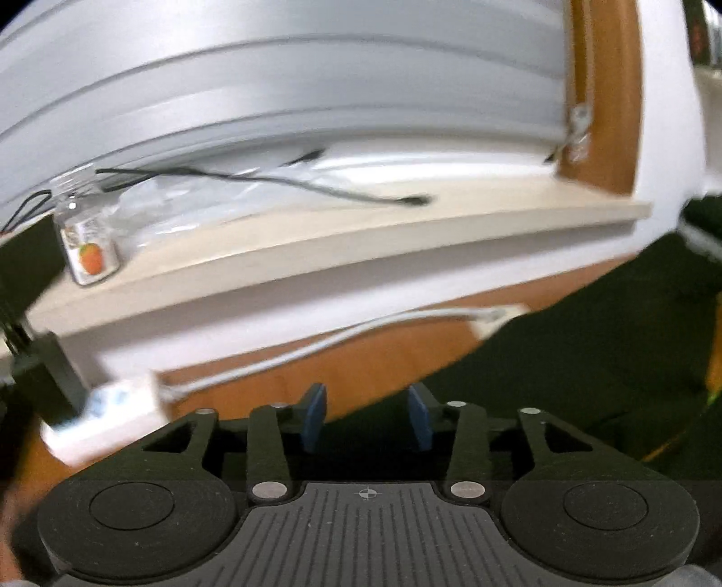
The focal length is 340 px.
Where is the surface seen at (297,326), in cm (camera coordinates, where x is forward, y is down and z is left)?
(31.1, 1.7, 6.6)

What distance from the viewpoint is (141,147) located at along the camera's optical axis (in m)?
0.237

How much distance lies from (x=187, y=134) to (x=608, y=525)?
1.177ft

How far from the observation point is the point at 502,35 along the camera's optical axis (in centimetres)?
29.4

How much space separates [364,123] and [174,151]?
189 mm

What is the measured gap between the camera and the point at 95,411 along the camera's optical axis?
19.5 cm

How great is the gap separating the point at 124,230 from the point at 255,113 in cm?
16.1

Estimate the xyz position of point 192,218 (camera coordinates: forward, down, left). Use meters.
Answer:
(0.265, -0.080, 0.157)

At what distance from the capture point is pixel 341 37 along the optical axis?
0.252 m

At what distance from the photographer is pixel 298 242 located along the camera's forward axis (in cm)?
23.0

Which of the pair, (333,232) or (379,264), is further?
(379,264)

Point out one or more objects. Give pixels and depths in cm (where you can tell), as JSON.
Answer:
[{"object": "dark garment", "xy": [587, 361]}, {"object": "wooden table", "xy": [361, 361], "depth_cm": 29.0}]

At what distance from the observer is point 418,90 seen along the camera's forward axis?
0.307m

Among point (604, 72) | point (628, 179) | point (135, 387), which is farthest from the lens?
point (628, 179)

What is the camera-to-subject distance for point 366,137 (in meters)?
0.332

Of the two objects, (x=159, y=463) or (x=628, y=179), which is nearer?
(x=159, y=463)

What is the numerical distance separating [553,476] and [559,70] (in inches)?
20.95

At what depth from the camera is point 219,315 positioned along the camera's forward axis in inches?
10.88
